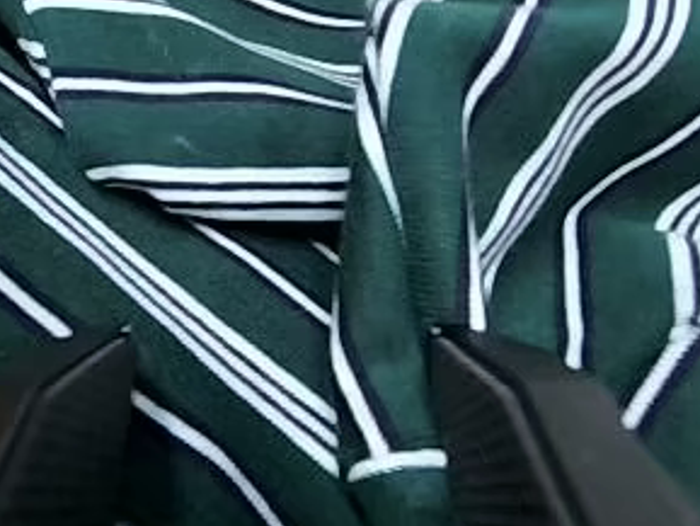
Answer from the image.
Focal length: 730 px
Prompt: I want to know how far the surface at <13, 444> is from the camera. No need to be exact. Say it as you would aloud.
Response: Six centimetres.

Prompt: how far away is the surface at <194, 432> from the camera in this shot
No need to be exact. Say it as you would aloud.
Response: Ten centimetres.

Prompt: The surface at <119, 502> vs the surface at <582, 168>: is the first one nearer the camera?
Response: Yes.

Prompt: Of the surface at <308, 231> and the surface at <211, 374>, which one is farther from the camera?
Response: The surface at <308, 231>.

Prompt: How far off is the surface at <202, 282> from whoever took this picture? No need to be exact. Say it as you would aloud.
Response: Twelve centimetres.

